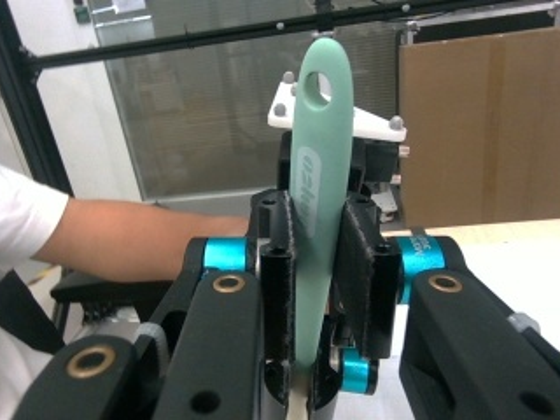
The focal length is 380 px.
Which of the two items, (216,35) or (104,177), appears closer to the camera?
(216,35)

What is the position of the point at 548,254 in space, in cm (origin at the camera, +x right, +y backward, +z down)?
(33.1, -47.0, 5.5)

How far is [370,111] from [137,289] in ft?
7.257

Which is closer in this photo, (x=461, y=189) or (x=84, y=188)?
(x=461, y=189)

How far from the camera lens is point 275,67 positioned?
7.877 ft

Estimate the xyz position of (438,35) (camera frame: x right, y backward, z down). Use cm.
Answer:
(77.4, -186.1, -85.2)

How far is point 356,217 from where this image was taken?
9.4 cm

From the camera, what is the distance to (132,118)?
8.420ft

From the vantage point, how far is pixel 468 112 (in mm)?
1714

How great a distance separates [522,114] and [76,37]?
248.2cm

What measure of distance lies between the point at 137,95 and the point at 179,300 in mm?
2718

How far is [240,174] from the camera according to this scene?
267.0 centimetres

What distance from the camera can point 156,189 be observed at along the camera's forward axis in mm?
2763

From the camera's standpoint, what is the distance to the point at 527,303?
393mm

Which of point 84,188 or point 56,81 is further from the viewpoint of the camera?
point 84,188

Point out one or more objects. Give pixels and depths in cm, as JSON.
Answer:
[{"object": "handle", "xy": [317, 165], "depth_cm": 9.6}]

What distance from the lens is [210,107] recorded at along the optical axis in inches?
99.16

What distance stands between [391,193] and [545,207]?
0.736 metres
